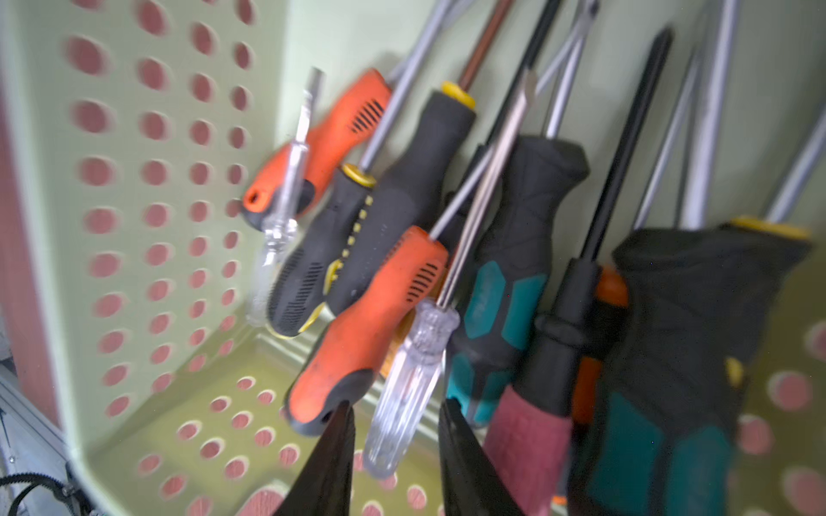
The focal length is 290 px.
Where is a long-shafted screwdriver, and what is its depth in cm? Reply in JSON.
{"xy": [302, 285], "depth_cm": 12.6}
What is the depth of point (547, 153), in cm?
8.5
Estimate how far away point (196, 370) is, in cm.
14.5
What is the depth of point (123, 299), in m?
0.11
